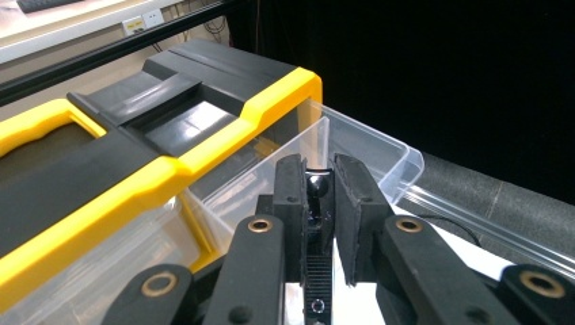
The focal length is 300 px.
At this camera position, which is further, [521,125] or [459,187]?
[459,187]

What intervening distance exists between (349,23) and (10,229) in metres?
1.192

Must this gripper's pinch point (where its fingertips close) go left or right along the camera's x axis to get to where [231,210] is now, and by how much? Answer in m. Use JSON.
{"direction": "left", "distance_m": 0.046}

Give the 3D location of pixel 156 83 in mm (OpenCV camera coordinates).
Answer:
(-110, -67, 245)

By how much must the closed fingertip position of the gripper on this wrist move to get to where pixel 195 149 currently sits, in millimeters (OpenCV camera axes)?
(-66, -15, 66)

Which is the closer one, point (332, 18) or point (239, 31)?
point (332, 18)

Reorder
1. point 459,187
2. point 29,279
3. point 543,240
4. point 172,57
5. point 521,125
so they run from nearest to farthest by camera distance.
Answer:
point 29,279, point 172,57, point 521,125, point 543,240, point 459,187

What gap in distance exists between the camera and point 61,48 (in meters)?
1.057

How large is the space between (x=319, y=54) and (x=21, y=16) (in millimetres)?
1155

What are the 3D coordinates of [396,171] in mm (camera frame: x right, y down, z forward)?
(65, 5, 177)

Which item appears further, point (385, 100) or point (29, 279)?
point (385, 100)

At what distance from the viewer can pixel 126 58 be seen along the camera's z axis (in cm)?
115.0

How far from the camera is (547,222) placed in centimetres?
112.9

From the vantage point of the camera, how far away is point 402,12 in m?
0.983

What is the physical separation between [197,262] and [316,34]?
120.3 cm

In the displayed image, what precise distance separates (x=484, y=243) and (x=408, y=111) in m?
0.602

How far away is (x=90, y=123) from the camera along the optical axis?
200 millimetres

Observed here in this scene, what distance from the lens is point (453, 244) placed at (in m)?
0.451

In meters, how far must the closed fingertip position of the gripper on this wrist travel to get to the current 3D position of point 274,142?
0.193

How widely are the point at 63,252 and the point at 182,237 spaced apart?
7.7 centimetres

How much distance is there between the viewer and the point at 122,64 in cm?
114.8

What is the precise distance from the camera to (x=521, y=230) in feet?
3.725

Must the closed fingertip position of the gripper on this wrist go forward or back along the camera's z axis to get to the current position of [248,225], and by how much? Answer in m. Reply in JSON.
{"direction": "back", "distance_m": 0.041}

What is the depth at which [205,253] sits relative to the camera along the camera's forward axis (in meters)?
0.226

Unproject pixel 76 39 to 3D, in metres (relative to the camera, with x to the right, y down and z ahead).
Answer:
(-0.779, -0.454, 1.076)

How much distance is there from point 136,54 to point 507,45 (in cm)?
130.3

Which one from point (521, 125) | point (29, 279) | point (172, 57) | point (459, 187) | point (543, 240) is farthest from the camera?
point (459, 187)
